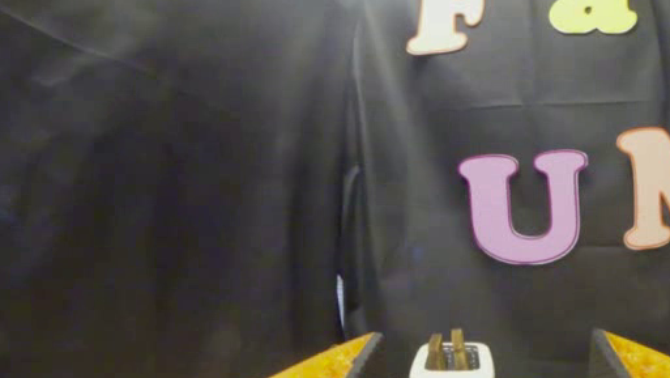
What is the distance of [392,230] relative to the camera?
1072 millimetres

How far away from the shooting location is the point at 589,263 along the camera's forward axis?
0.817m

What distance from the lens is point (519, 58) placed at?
98.7 cm

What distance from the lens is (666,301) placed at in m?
0.708

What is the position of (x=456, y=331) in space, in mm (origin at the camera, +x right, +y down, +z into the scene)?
(181, 268, 645)

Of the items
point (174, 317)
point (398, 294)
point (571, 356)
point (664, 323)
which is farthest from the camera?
point (398, 294)

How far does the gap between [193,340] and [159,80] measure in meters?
0.436

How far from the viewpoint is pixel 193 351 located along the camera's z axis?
60.8 centimetres

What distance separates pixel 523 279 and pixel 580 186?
28.4 centimetres

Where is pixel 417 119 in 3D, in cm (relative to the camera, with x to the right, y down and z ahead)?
(21.0, -20.7, 109.3)

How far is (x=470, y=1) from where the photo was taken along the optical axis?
1092 mm

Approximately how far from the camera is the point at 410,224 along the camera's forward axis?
1.058 m

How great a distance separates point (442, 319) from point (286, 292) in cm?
39.1

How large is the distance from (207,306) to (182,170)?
0.239 meters

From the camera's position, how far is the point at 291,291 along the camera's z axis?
87.7 cm

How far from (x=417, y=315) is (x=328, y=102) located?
64.7 centimetres

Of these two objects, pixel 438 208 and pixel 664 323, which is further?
pixel 438 208

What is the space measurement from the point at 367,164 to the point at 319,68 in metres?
0.306

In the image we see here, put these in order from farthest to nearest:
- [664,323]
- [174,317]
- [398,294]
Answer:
[398,294], [664,323], [174,317]

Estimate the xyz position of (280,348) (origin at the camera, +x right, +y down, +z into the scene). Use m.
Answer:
(-0.132, 0.351, 0.798)

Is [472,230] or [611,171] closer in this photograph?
[611,171]

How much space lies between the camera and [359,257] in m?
1.093
